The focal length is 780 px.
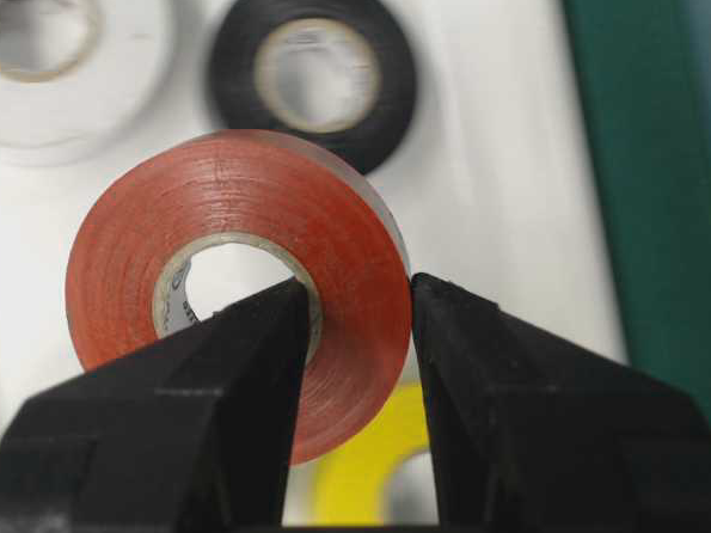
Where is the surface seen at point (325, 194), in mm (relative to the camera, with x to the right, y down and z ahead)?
(-5, -13, 138)

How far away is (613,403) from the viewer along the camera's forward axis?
0.085m

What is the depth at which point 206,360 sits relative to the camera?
10.3cm

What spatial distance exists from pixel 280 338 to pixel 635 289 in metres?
0.201

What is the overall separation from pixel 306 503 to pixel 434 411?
127 mm

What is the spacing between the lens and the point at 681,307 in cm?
29.8

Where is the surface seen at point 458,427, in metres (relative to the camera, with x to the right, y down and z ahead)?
(0.017, 0.026, 0.126)

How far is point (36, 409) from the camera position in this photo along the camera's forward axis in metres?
0.085

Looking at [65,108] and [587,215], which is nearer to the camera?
[65,108]

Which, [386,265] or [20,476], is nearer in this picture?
[20,476]

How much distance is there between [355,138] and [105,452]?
0.178 m

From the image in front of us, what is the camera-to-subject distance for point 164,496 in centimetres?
7.7

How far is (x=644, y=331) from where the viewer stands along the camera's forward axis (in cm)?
29.2

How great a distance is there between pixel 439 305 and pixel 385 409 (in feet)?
0.388

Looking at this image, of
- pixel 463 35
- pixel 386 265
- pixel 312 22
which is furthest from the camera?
pixel 463 35

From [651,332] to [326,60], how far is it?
158 millimetres

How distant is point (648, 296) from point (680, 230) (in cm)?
3.1

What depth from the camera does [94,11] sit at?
0.745ft

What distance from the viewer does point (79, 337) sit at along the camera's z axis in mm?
149

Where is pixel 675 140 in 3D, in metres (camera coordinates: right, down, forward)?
(0.125, -0.049, 0.304)

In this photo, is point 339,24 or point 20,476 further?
point 339,24

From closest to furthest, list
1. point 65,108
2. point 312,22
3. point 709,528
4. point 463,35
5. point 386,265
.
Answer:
point 709,528 < point 386,265 < point 65,108 < point 312,22 < point 463,35

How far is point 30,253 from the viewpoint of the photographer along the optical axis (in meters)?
0.232
